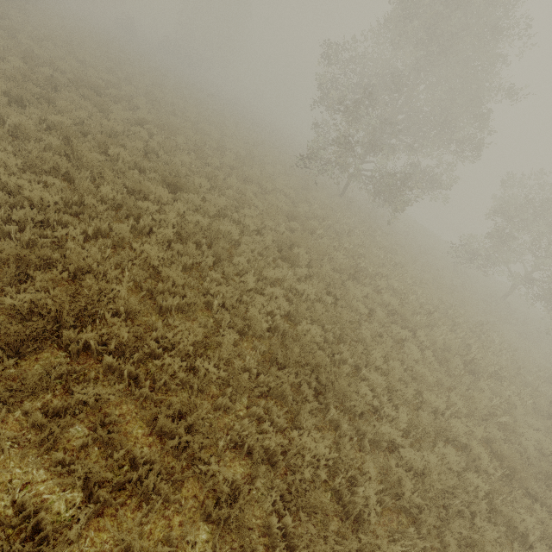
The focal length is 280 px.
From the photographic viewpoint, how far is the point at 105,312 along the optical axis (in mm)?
4137

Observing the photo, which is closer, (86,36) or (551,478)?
(551,478)

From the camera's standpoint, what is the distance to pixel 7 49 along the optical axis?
462 inches

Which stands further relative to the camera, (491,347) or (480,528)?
(491,347)

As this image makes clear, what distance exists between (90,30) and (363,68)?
25319mm

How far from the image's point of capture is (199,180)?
9.87 metres

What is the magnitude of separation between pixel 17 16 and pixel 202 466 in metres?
25.2

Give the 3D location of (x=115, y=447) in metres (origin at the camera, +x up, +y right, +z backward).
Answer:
(-2.00, -1.88, -3.23)

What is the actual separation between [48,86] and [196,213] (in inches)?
331

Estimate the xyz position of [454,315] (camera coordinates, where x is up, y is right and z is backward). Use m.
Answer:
(-1.69, 7.67, -11.89)

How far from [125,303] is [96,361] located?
1.10m

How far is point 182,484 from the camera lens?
3.45m

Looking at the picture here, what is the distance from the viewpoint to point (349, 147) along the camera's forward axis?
1659 cm

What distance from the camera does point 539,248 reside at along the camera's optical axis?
16750mm

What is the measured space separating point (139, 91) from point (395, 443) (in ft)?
73.1

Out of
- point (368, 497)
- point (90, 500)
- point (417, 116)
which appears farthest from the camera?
point (417, 116)

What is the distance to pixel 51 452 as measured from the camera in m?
3.10

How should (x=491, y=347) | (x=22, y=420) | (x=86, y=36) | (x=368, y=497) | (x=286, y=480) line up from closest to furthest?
(x=22, y=420)
(x=286, y=480)
(x=368, y=497)
(x=491, y=347)
(x=86, y=36)

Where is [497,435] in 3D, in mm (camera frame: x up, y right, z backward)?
(-4044, 5592, -6977)

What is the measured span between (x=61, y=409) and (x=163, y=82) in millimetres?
28726

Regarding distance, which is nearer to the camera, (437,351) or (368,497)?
(368,497)

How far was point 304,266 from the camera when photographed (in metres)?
8.95

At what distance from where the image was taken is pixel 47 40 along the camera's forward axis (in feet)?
50.8
